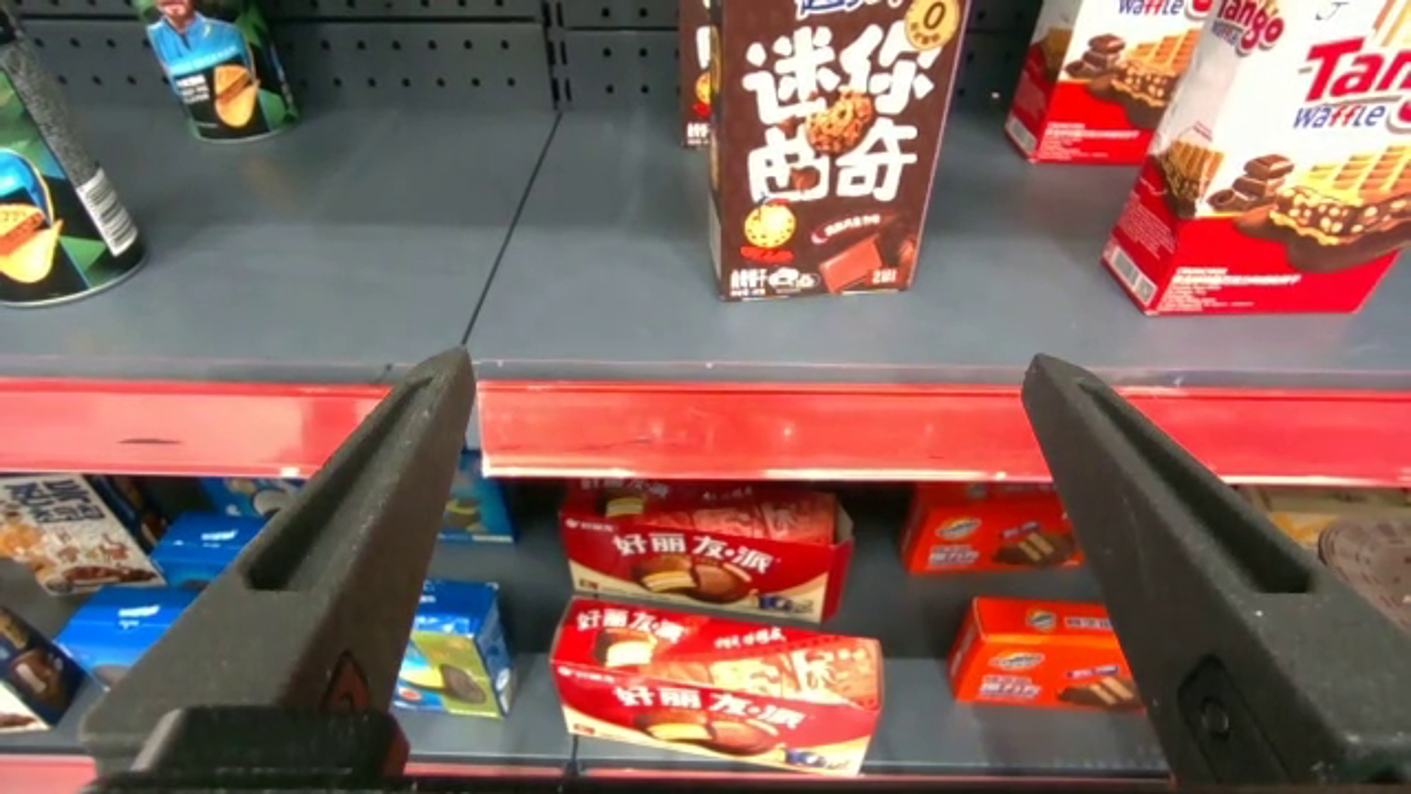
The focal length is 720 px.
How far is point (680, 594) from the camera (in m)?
0.635
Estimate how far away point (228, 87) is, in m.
0.439
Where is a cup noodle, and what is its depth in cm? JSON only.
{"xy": [1262, 228], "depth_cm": 28.8}
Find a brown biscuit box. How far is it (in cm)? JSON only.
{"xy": [830, 69], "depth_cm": 26.1}
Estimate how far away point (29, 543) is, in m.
0.600
